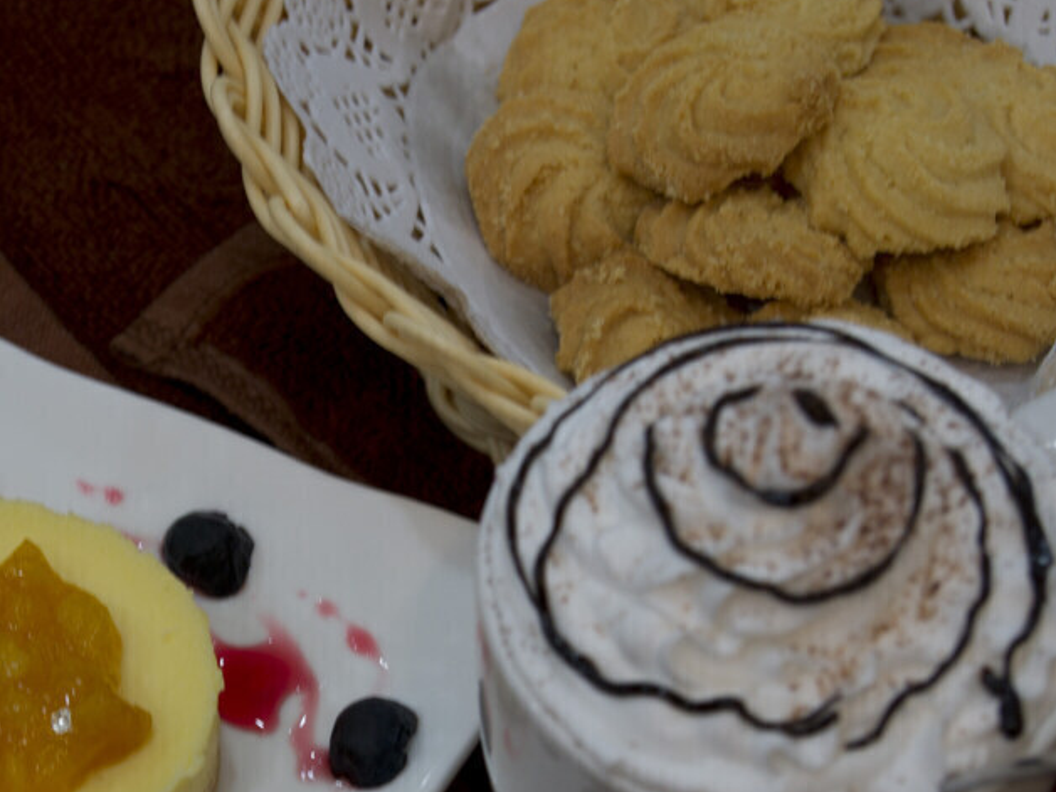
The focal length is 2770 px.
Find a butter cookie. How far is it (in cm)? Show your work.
Pixel: (903, 160)
Edges: (818, 133), (1008, 199)
Size in pixels = √((1008 − 818)² + (199 − 133)²) = 201 px
Real size ≈ 3.6 cm
Distance = focal length × real size / size in pixels = 2770 × 3.6 / 201 = 49.6 cm
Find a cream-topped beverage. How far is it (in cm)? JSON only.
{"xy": [792, 681], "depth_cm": 36.1}
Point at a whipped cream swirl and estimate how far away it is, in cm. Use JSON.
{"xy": [794, 574], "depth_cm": 36.0}
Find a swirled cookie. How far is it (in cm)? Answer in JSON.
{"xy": [1026, 120], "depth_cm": 50.0}
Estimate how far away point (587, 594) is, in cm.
37.2
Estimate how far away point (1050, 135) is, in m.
0.499
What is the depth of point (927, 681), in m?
0.359
